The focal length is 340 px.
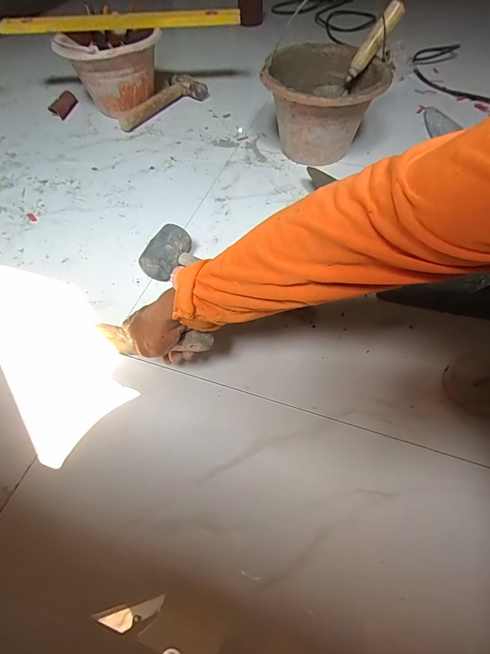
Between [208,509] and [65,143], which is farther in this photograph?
[65,143]

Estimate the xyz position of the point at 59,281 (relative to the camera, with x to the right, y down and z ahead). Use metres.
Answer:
(-0.328, -0.080, 0.608)

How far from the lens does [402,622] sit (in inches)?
13.23

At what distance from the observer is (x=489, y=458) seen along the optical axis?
42.3cm

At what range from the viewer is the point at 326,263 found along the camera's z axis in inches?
10.21

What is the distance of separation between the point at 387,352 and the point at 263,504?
27.6 centimetres

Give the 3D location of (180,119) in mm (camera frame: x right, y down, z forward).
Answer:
(-178, -574, 948)

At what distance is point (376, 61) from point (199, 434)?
81.1cm

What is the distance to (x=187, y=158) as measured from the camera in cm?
82.9

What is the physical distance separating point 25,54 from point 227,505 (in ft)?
4.915

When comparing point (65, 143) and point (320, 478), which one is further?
point (65, 143)

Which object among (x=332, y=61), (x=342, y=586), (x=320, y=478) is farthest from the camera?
(x=332, y=61)

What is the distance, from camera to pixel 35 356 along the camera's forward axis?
51.9 cm

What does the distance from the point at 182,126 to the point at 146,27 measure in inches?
9.96

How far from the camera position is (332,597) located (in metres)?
0.347

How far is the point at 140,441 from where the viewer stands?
1.459 ft

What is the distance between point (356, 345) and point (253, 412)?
0.187 m

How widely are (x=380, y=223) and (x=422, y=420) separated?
32.7 cm

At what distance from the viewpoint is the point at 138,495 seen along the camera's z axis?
407 mm

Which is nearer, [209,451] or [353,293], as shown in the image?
[353,293]

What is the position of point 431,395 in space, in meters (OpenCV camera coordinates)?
(0.256, 0.095, 0.472)

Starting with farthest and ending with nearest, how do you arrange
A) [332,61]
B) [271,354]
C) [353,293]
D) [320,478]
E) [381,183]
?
1. [332,61]
2. [271,354]
3. [320,478]
4. [353,293]
5. [381,183]

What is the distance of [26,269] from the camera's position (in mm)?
631
